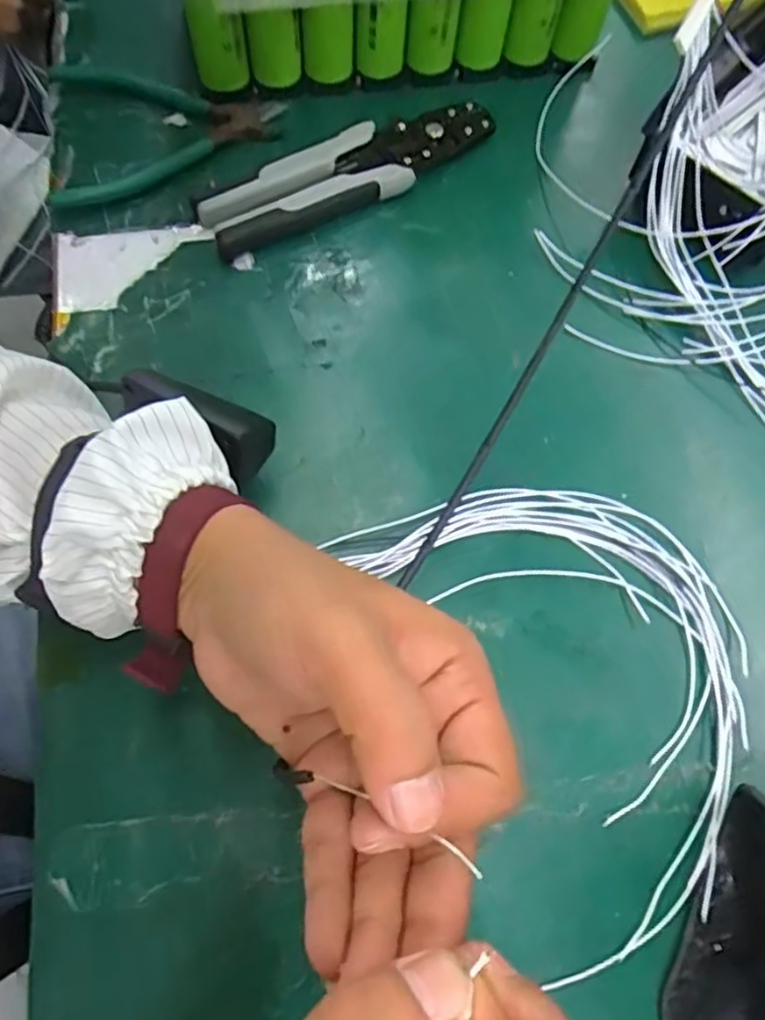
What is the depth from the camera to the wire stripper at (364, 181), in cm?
41.7
